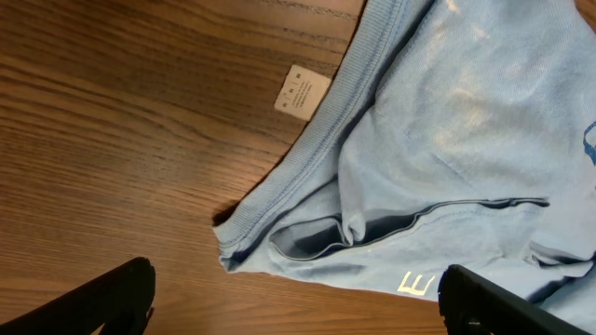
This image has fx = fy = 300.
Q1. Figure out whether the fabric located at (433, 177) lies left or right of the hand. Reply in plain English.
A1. In this image, the fabric located at (433, 177) sits on the gripper's right.

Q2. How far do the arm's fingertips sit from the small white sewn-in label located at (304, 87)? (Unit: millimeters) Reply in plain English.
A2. Straight-line range from the fingertips to the small white sewn-in label located at (304, 87): 103 millimeters.

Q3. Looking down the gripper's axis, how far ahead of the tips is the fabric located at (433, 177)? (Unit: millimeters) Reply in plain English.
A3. To be level with the fabric located at (433, 177), the gripper must still advance 102 millimeters.

